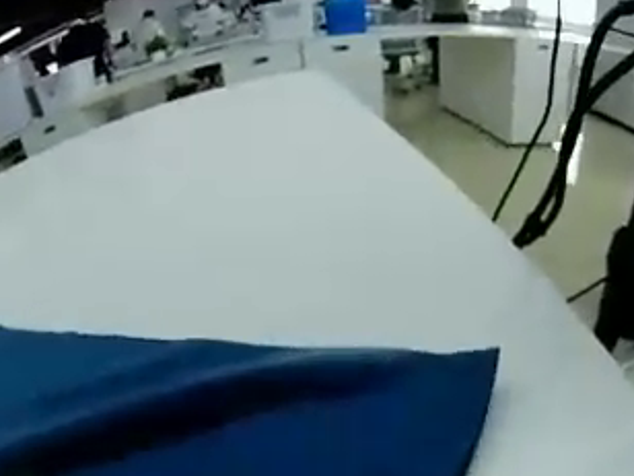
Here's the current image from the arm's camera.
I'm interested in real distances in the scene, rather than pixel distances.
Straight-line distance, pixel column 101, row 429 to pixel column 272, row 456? 7.3 cm
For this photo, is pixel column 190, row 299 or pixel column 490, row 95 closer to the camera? pixel column 190, row 299
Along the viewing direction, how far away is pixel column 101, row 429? 14.5 cm
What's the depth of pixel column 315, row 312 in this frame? 20.5 cm
